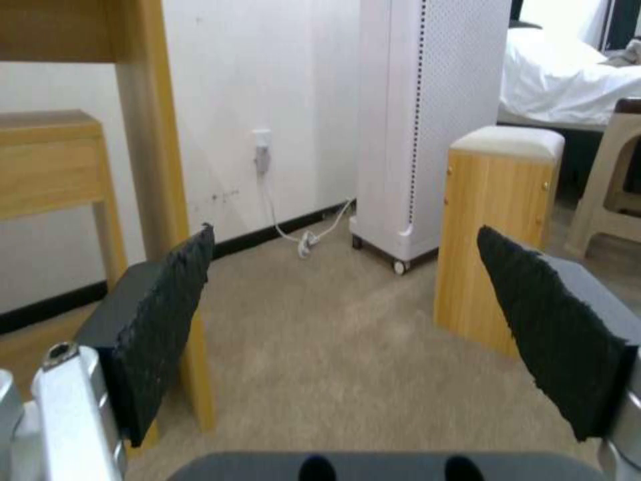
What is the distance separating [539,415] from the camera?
2.331ft

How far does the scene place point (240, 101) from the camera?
1.268 meters

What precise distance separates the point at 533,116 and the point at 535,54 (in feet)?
0.824

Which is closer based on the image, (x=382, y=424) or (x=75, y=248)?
(x=382, y=424)

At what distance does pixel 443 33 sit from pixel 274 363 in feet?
2.925

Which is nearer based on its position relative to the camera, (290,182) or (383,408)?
(383,408)

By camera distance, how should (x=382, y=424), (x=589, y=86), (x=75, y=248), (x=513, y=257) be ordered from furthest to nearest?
(x=589, y=86)
(x=75, y=248)
(x=382, y=424)
(x=513, y=257)

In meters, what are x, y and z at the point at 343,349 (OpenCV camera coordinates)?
(0.058, 0.223, 0.889)

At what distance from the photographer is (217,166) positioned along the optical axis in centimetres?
127.2

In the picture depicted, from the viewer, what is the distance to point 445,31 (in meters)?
1.008

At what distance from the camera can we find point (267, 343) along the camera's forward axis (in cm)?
91.0

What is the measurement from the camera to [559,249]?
1315 mm

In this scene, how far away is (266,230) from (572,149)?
1572 millimetres

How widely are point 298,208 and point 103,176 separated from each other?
1.058 m

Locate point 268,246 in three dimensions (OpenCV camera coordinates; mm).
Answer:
(-237, 20, 1419)

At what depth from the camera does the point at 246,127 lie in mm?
1305

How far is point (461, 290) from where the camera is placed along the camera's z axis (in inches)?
35.56

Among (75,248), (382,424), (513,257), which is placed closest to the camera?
(513,257)

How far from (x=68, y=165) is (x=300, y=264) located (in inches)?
34.09

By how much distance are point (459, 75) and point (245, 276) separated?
3.020ft

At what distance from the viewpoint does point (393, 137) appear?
1.110m

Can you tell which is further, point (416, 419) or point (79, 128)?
point (416, 419)

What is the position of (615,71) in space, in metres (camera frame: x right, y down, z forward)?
(1.298, -0.562, 1.434)
